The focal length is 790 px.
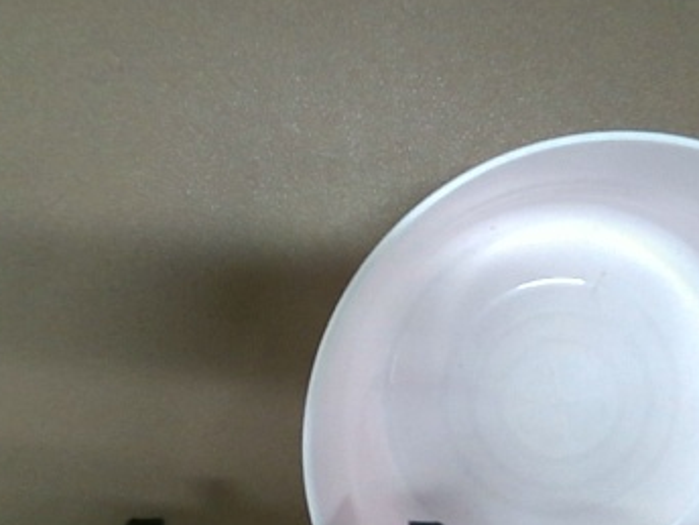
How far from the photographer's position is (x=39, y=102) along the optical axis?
0.609 ft

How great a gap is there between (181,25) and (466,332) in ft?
0.33

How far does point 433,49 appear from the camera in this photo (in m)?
0.19

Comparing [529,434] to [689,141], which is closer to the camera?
[689,141]

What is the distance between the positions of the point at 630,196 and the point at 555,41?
0.04 metres

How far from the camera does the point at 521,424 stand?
0.19m

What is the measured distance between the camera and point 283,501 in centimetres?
19.2

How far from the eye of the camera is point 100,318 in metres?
0.19

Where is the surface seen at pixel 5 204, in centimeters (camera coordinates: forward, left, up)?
(18.7, 8.3, 1.4)

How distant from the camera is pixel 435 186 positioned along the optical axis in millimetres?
188

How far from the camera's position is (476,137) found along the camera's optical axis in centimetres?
18.7

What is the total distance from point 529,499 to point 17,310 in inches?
5.18

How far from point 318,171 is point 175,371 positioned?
0.193ft

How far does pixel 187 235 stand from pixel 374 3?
70 millimetres

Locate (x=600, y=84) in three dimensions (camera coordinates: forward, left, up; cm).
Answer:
(18.7, -5.9, 4.2)

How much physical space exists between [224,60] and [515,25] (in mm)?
69

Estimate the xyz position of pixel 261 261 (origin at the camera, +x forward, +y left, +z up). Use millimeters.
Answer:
(188, 21, 0)

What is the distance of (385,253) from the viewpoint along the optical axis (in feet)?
0.57

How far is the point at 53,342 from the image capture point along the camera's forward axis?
0.19 metres

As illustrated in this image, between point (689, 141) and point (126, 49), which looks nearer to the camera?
point (689, 141)

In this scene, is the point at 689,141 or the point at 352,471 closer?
the point at 689,141
